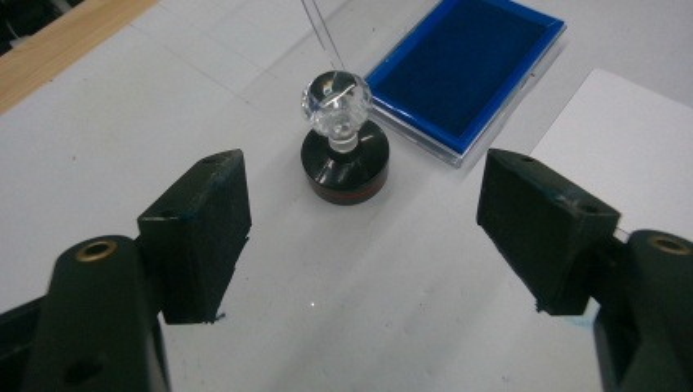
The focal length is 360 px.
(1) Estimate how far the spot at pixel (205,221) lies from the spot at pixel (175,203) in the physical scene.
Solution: It's about 0.7 cm.
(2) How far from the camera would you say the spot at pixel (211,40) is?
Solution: 29.2 cm or so.
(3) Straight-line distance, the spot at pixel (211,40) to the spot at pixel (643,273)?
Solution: Looks like 31.6 cm.
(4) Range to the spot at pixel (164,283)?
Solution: The camera is 7.5 cm from the spot at pixel (164,283).
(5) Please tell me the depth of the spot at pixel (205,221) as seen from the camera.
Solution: About 7.8 cm.
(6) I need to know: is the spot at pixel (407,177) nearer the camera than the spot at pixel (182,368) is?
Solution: no
